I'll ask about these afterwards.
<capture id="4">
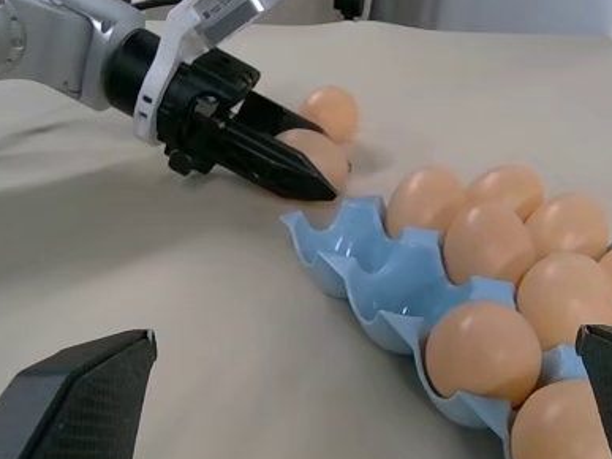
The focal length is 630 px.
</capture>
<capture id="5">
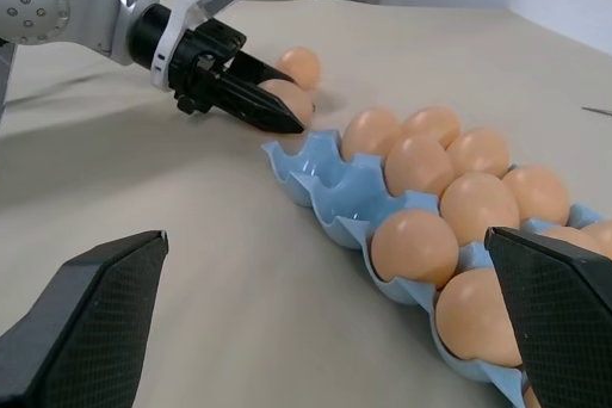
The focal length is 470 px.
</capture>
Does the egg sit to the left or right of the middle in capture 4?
right
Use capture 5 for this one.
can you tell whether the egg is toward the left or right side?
right
